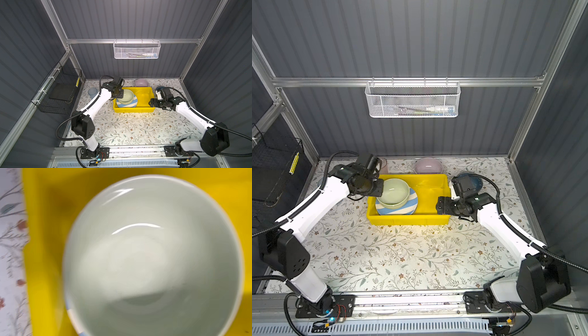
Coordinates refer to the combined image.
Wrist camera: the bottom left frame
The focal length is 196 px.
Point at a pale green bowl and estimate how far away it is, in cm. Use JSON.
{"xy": [151, 276], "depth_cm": 23.5}
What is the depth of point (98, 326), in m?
0.183
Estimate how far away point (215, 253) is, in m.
0.190
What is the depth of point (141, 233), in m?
0.225
